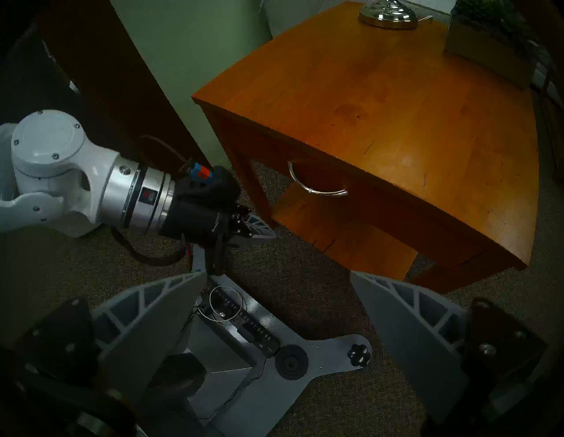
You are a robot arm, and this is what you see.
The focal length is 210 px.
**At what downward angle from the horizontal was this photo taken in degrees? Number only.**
62

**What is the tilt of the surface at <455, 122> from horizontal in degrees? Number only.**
0

